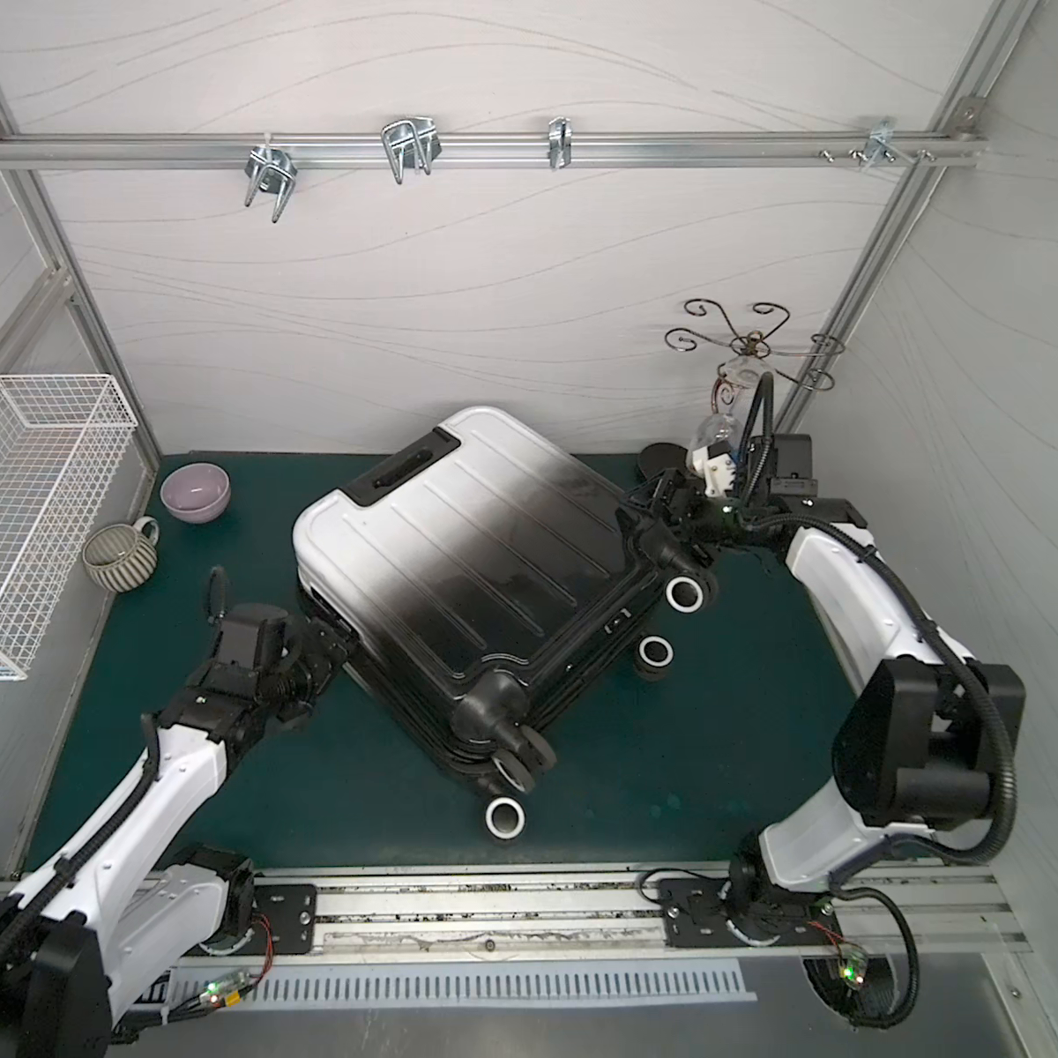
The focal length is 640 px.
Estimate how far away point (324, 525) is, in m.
0.851
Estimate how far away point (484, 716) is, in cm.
69.6
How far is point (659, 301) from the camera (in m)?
1.025
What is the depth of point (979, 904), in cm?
79.0
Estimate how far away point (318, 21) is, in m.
0.743
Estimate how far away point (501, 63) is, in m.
0.774
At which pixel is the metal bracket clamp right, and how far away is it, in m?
(882, 143), 0.783 m
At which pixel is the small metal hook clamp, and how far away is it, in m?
(560, 152), 0.796 m
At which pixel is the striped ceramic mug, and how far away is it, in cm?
(116, 555), 106.8 cm
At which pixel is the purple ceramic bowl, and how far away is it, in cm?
(195, 492), 114.6 cm
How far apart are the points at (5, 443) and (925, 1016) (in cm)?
123.5
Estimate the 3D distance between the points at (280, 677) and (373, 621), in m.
0.125
